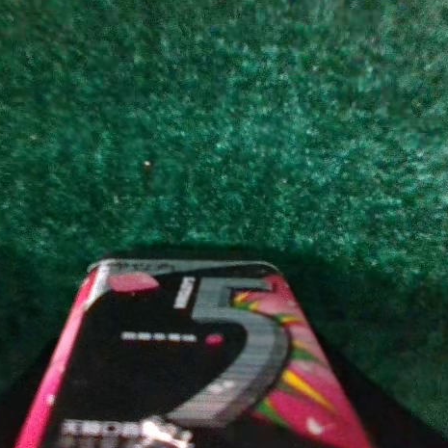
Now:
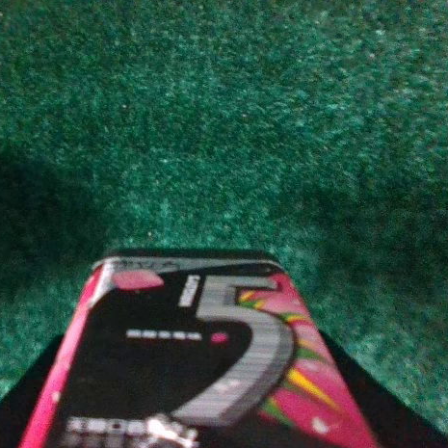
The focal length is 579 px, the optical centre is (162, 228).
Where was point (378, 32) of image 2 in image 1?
out of view
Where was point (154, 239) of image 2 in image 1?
hidden
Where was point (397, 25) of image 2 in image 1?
out of view
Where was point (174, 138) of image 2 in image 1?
[229, 216]
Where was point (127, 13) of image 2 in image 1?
[156, 8]
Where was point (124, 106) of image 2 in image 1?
[147, 163]
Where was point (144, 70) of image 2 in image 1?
[181, 105]
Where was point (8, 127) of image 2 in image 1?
out of view
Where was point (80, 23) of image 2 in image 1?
[77, 26]
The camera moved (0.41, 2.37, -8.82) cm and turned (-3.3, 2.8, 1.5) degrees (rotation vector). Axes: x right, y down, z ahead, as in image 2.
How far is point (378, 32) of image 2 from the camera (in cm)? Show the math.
Match in image 1: out of view, so can't triangulate
Estimated depth ≈ 20.4 cm
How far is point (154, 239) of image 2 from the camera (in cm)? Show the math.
Match in image 1: hidden, so can't triangulate
Estimated depth ≈ 23.6 cm
